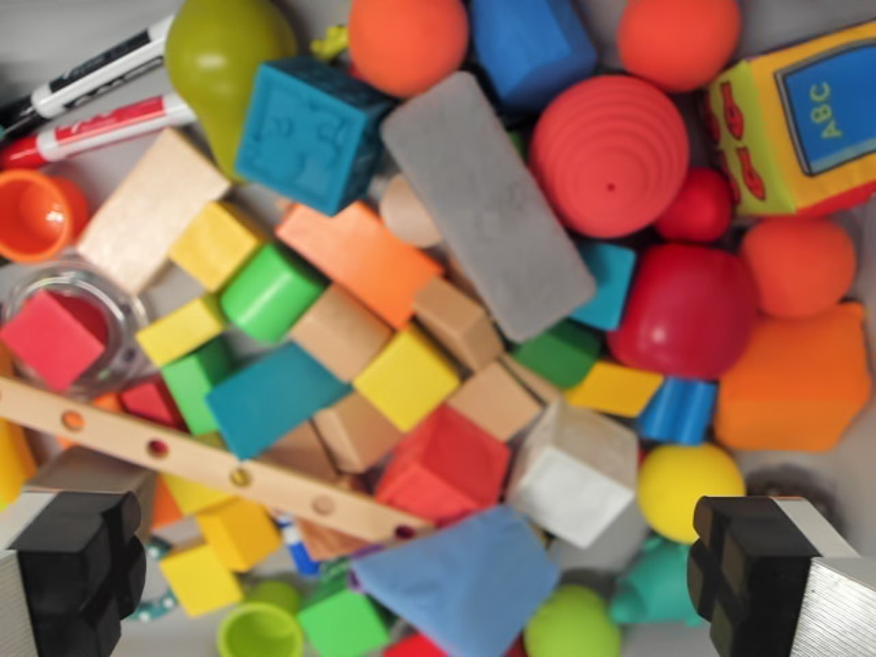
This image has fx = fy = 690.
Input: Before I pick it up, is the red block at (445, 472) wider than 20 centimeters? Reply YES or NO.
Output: NO
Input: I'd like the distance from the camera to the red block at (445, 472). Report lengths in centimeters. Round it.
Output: 39 centimeters
